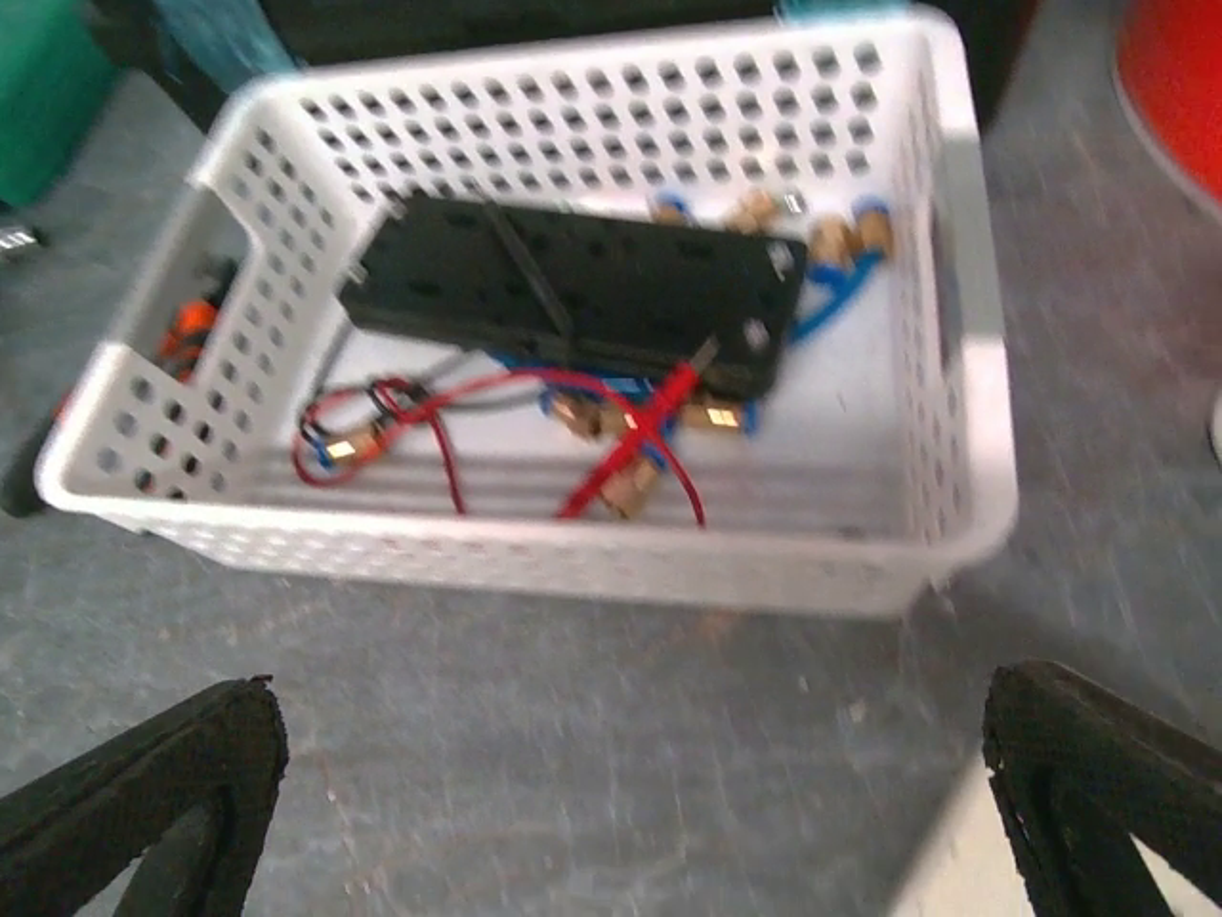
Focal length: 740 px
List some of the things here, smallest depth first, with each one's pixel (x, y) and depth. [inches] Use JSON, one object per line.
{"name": "red test probe", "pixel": [648, 421], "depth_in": 10.6}
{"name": "white plastic basket", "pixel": [881, 469], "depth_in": 10.6}
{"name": "brass fitting", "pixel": [627, 491], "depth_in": 10.7}
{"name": "brass fitting", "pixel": [703, 411], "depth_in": 11.0}
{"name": "brass fitting", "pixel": [583, 417], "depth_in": 11.4}
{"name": "blue tube", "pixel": [848, 289], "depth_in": 11.8}
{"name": "brass fitting", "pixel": [875, 232], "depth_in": 11.8}
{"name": "brass fitting", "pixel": [831, 241], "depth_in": 11.9}
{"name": "brass fitting", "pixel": [348, 447], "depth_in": 12.1}
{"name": "brass fitting", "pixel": [758, 209], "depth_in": 12.6}
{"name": "brass fitting", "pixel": [663, 213], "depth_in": 13.0}

